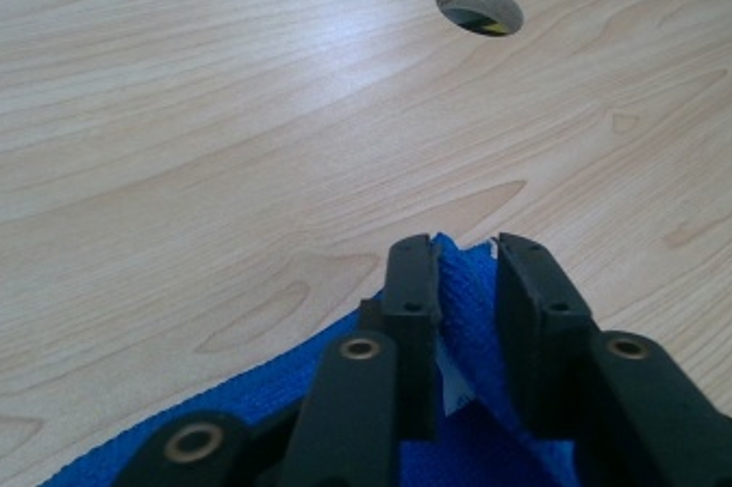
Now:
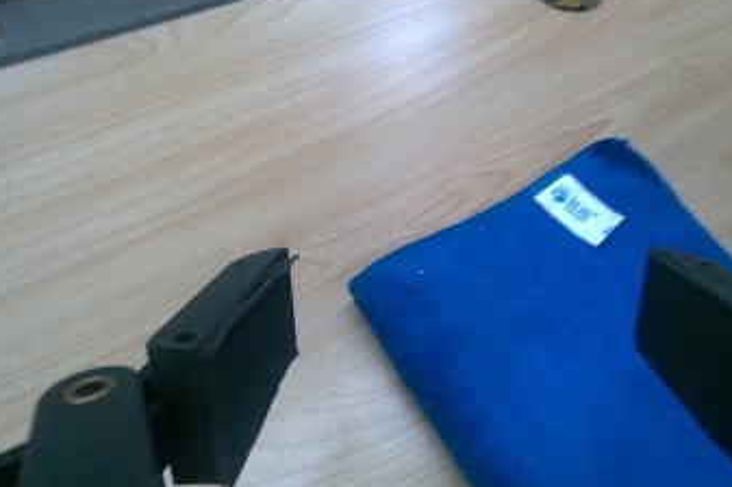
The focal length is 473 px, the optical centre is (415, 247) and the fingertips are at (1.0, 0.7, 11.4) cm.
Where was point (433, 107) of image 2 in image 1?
[280, 151]
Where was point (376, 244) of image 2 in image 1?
[142, 384]
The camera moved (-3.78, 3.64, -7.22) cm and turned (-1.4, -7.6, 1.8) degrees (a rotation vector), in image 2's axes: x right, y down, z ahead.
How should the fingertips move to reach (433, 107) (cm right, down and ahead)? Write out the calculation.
Same point in image 1: (280, 151)
Lens distortion: small
Corrected for the turn = (280, 151) rotated by (1.4, 7.6, -1.8) degrees = (342, 145)
Shift in x = 342 - 433 = -91 px
Pixels from centre = 342 - 415 = -73 px
Depth = (focal length · move right - pixels from centre · move ahead) / shift = (473 · (-3.78) - (-73) · (-7.22)) / (-91) = (-1787.94 - 527.06) / (-91) = -2315 / (-91) = 25.4 cm
Right of the camera = (x - centre x) · depth / focal length = (433 - 415) · 25.4 / 473 = 1.0 cm
Down from the camera = (y - centre y) · depth / focal length = (107 - 247) · 25.4 / 473 = -7.5 cm
From the fingertips = (right, down, depth) - fingertips = (1.0, -7.5, 25.4) - (1.0, 0.7, 11.4) = (0.0, -8.2, 14.0) cm
If I closed now, would that point be between the fingertips? no
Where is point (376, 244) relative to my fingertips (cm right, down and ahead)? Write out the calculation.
Same point in image 1: (142, 384)
Lens distortion: small
Corrected for the turn = (142, 384) rotated by (1.4, 7.6, -1.8) degrees = (225, 370)
Shift in x = 225 - 376 = -151 px
Pixels from centre = 225 - 415 = -190 px
Depth = (focal length · move right - pixels from centre · move ahead) / shift = (473 · (-3.78) - (-190) · (-7.22)) / (-151) = (-1787.94 - 1371.8) / (-151) = -3159.74 / (-151) = 20.9 cm
Right of the camera = (x - centre x) · depth / focal length = (376 - 415) · 20.9 / 473 = -1.7 cm
Down from the camera = (y - centre y) · depth / focal length = (244 - 247) · 20.9 / 473 = -0.1 cm
From the fingertips = (right, down, depth) - fingertips = (-1.7, -0.1, 20.9) - (1.0, 0.7, 11.4) = (-2.7, -0.8, 9.5) cm
If I closed now, would that point be between the fingertips? no
